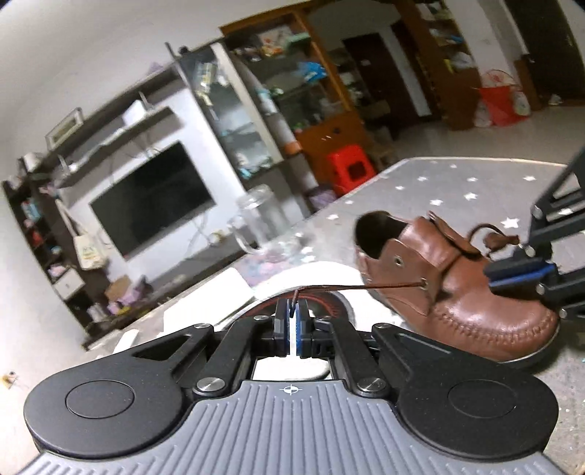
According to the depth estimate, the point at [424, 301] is 0.19 m from the camera.
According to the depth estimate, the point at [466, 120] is 3.04 m from the camera.
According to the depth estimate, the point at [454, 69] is 2.81 m from the camera.
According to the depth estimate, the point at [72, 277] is 1.77 m from the camera.
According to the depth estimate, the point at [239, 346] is 0.08 m from the camera.
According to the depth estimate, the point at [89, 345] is 1.74 m from the camera.
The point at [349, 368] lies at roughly 0.07 m from the camera.
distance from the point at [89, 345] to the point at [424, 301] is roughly 2.54 m
